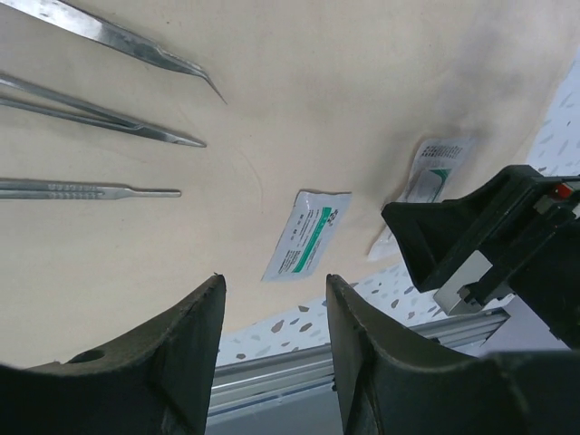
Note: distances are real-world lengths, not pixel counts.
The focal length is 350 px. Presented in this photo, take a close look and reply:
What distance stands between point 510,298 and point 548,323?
1.636 ft

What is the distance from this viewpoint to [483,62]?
243 millimetres

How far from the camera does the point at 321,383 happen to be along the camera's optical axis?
19.84 inches

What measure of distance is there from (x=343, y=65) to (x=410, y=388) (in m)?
0.191

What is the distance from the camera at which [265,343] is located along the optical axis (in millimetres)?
373

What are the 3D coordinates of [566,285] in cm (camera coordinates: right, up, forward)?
(14.9, -3.6, 19.2)

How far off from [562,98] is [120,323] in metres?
0.418

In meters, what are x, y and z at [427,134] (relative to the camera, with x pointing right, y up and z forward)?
(0.100, 0.065, 0.267)

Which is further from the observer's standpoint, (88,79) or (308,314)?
(308,314)

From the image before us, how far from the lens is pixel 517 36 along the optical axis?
0.240m

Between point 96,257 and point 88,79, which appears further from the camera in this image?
point 96,257

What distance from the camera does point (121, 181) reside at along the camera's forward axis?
0.636 feet

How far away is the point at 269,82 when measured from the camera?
191 millimetres

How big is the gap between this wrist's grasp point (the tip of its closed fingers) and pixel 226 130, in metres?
0.096

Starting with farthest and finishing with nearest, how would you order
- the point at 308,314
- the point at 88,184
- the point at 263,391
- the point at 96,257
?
the point at 263,391 → the point at 308,314 → the point at 96,257 → the point at 88,184

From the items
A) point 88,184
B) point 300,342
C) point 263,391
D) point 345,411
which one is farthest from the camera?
point 263,391

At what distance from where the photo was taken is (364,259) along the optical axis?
1.122 feet

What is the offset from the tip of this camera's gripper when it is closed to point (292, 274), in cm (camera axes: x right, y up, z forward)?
(0.5, -2.2, 16.0)

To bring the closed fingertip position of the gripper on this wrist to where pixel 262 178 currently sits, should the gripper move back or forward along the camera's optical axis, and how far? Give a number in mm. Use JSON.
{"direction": "forward", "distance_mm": 83}

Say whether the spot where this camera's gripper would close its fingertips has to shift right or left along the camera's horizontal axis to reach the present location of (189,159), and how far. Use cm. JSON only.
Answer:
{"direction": "left", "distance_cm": 5.2}

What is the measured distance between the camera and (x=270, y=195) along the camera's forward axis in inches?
9.54

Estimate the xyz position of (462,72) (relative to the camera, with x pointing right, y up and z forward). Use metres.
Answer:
(0.115, 0.102, 0.241)

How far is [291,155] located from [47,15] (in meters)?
0.137

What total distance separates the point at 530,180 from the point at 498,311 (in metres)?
0.618

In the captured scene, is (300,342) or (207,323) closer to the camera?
(207,323)

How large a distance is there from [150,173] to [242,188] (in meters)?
0.057

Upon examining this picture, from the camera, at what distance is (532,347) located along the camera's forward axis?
0.648 meters
